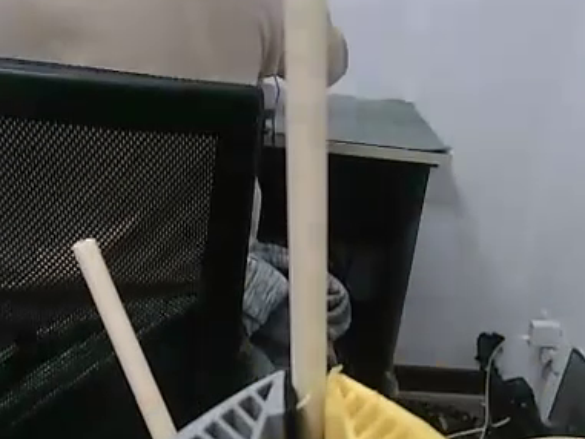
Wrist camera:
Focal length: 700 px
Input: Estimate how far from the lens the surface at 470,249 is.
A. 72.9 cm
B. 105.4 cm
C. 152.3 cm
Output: C. 152.3 cm
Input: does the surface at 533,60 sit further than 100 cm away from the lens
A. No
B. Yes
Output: B. Yes
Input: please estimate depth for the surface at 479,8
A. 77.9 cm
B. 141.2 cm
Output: B. 141.2 cm
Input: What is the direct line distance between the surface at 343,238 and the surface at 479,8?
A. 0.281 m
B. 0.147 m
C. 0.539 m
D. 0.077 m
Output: C. 0.539 m
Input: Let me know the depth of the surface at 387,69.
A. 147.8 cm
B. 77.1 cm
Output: A. 147.8 cm
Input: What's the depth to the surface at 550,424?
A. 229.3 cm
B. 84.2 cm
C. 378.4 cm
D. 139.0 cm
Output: D. 139.0 cm
